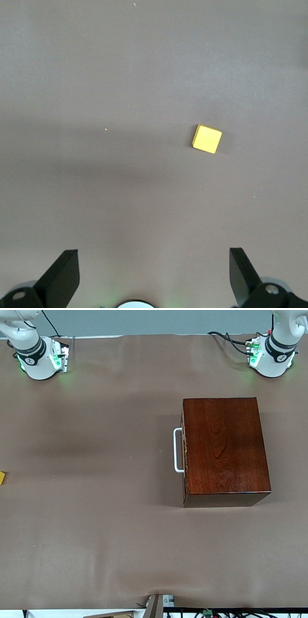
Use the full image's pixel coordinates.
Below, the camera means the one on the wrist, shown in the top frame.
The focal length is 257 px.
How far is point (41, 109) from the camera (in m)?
0.594
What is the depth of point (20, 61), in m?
0.571
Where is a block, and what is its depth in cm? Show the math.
Pixel: (207, 139)
Endpoints: (194, 135), (219, 142)
Apparent size = sqrt((219 - 194)^2 + (142 - 135)^2) = 26 px
True size: about 5.5 cm
Depth = focal length * true size / apparent size = 257 * 5.5 / 26 = 54.4 cm
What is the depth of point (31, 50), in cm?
56.5
